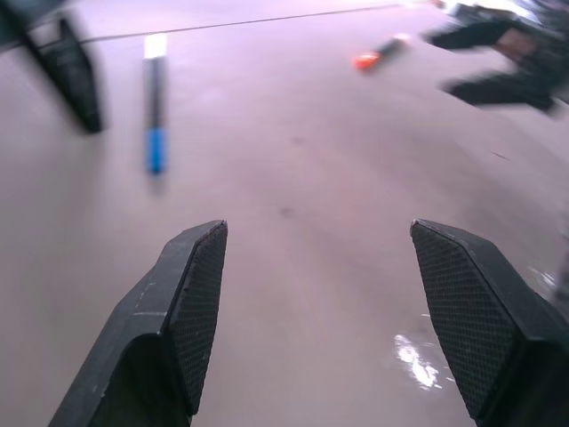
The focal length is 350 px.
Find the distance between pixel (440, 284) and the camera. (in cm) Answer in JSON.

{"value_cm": 8.4}

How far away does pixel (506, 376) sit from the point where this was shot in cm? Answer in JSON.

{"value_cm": 6.0}

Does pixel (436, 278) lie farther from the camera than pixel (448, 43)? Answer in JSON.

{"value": false}

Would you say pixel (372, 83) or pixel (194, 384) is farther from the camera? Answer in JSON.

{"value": "pixel (372, 83)"}

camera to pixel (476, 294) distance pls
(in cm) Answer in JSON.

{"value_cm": 6.9}

